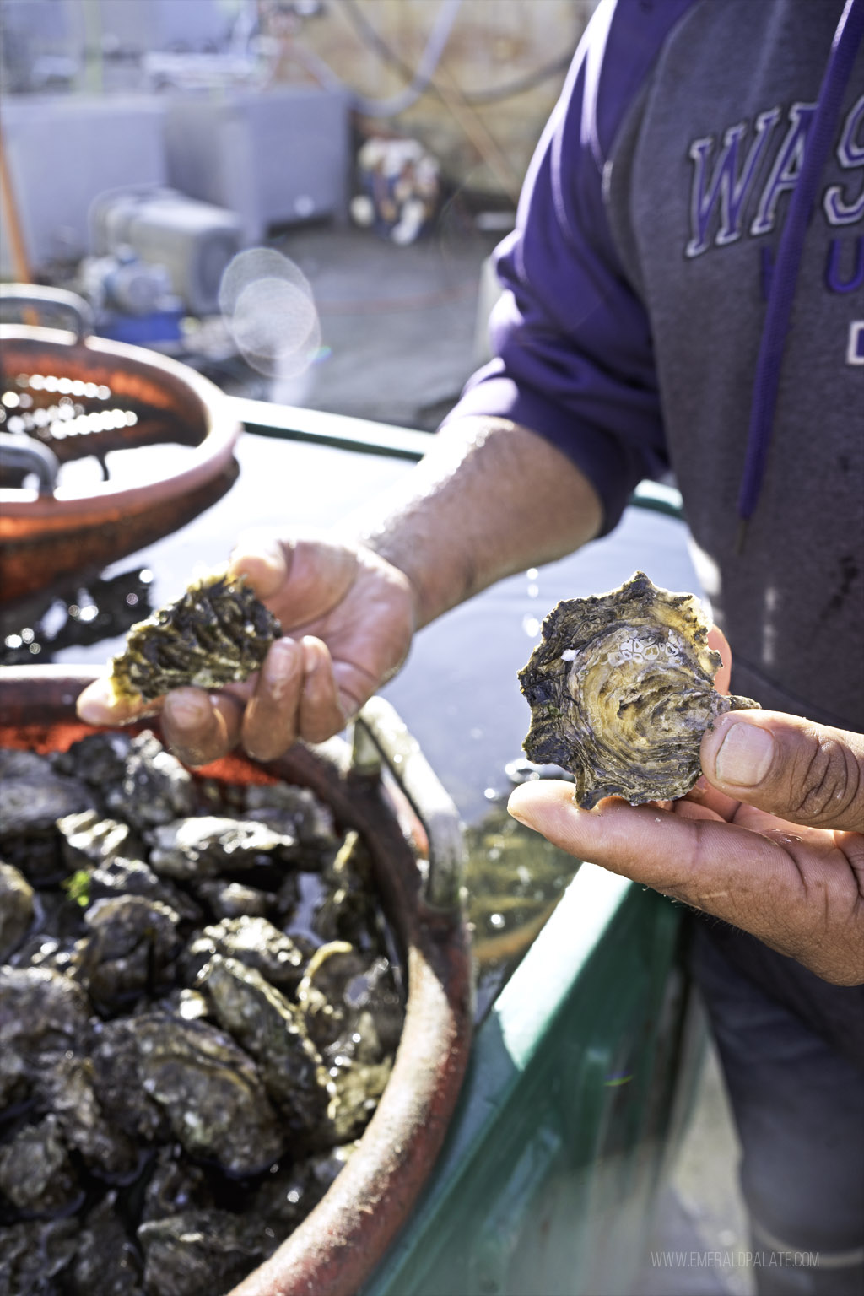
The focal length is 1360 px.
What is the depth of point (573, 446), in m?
0.69
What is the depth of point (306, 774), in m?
0.63
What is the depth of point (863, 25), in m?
0.53
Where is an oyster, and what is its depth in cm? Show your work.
Location: (626, 693)
Opposite edges: (610, 795), (641, 572)
Size in pixels = √((641 − 610)² + (795 − 572)²) = 225 px
Real size ≈ 8.0 cm
Depth = focal length × real size ÷ size in pixels = 1360 × 8.0 ÷ 225 = 48.4 cm
